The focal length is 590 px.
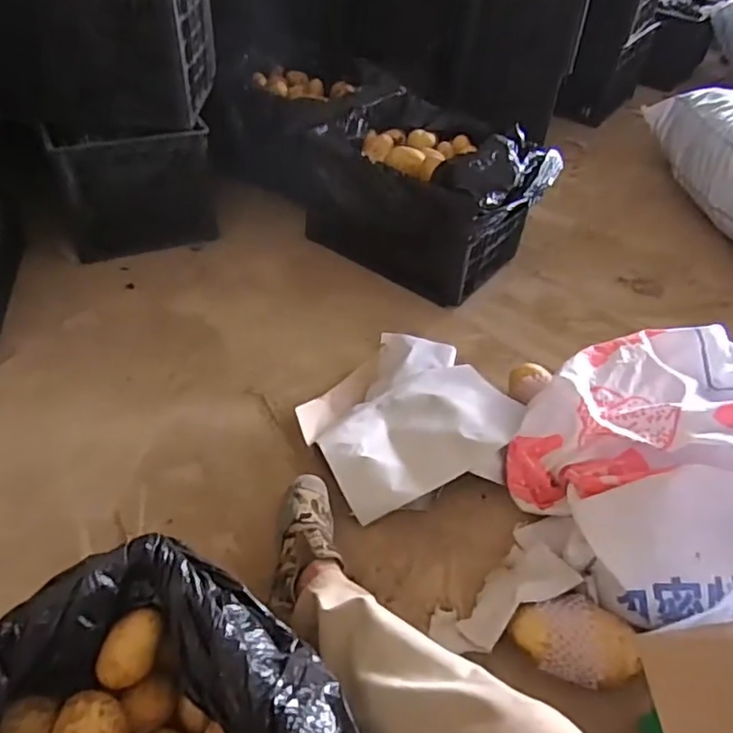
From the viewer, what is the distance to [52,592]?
593 millimetres

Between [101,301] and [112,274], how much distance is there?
0.401 ft

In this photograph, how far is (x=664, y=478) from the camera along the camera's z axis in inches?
32.26

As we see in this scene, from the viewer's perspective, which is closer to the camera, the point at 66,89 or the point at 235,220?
the point at 66,89

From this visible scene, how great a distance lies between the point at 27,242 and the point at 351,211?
0.775 metres

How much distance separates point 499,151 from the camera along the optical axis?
51.09 inches

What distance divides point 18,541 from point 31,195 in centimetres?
81.2

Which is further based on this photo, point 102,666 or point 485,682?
point 102,666

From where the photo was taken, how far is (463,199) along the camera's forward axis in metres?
1.235

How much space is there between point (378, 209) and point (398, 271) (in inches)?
6.10

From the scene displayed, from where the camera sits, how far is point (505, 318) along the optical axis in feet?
4.648

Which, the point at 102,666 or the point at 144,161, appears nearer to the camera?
the point at 102,666

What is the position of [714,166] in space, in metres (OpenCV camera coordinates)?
(1.061, -0.611, 1.808)

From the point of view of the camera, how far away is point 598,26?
2265mm

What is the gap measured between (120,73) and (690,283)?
149.2cm

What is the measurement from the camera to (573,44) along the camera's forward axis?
182.2cm

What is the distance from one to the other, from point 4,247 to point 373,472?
0.994 metres

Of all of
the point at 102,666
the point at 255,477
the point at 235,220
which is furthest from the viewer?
the point at 235,220

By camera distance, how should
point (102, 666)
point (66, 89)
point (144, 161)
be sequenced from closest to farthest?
1. point (102, 666)
2. point (66, 89)
3. point (144, 161)

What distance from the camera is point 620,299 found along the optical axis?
1.519 meters

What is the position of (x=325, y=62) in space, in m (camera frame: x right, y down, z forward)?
(-0.136, -1.002, 1.957)

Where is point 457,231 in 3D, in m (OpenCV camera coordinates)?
(0.196, -0.291, 1.277)

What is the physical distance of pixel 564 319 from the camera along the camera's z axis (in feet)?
4.712
